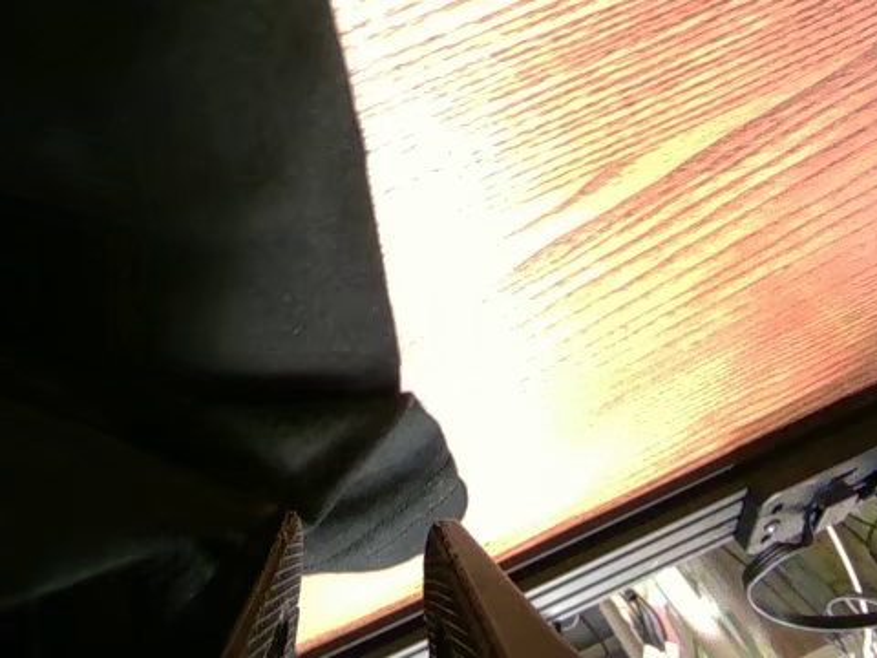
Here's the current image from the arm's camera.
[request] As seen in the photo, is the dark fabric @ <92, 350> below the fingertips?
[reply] No
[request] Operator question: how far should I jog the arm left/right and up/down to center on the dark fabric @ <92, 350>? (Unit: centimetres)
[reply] Left: 6.6 centimetres; up: 0.5 centimetres
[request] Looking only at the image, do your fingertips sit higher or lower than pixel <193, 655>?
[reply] Higher
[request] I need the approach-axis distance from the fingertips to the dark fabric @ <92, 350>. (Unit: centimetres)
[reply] ~5.5 centimetres
